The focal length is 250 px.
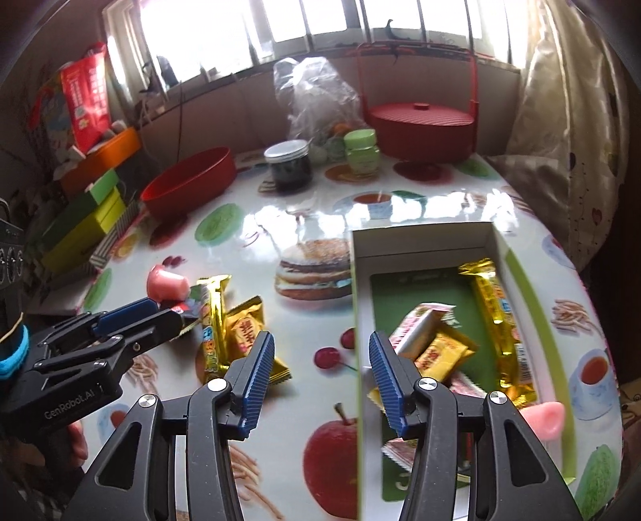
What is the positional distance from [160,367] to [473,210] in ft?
1.33

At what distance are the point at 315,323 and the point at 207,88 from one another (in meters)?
0.64

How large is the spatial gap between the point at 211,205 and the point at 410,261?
13.38 inches

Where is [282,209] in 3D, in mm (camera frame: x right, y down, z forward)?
(-52, -87, 332)

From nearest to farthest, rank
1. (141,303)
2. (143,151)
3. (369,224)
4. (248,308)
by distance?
(141,303) → (248,308) → (369,224) → (143,151)

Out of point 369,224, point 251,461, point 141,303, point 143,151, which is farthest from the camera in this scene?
point 143,151

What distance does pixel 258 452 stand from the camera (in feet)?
0.46

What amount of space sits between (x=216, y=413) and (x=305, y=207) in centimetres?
29.3

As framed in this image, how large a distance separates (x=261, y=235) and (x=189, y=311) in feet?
0.43

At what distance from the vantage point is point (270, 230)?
1.001ft

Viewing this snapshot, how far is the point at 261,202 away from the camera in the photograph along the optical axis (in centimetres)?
36.0

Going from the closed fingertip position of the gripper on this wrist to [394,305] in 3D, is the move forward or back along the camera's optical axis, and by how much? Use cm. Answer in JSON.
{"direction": "forward", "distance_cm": 7.0}

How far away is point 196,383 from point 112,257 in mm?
377

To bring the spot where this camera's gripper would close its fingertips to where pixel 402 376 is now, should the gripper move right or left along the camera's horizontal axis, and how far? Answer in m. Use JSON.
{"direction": "right", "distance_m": 0.029}

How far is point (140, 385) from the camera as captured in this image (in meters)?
0.19

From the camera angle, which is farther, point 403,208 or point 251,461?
point 403,208

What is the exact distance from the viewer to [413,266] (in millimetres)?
222

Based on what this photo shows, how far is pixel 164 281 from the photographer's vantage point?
0.770 feet

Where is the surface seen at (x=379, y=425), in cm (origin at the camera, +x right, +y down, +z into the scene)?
(4.0, 10.2, 14.0)

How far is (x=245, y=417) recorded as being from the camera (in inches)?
2.66

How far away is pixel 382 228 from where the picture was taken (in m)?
0.21

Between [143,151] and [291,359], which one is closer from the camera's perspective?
[291,359]

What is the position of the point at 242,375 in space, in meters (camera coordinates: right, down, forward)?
(-0.029, 0.038, 0.083)

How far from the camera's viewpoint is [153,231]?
38.5 centimetres

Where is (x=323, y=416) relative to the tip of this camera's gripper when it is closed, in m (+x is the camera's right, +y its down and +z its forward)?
(0.001, 0.065, 0.025)

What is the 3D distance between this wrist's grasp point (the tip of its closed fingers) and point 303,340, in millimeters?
72

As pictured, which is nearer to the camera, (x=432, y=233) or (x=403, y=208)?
(x=432, y=233)
